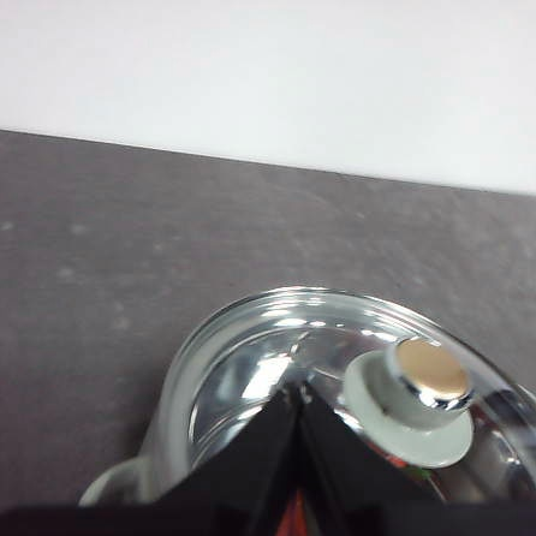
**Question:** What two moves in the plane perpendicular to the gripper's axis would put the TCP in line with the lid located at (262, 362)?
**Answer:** The sideways and vertical offset from the gripper's axis to the lid located at (262, 362) is 2.1 cm left and 9.2 cm down.

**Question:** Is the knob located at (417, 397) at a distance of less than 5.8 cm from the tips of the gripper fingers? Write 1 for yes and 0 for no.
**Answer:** 0

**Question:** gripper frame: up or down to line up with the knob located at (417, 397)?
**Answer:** For pointing at the knob located at (417, 397), the required vertical shift in the gripper's own frame is down.

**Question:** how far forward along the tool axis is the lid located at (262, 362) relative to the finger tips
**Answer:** The forward offset of the lid located at (262, 362) from the gripper's fingertips along the tool axis is 19.1 cm.

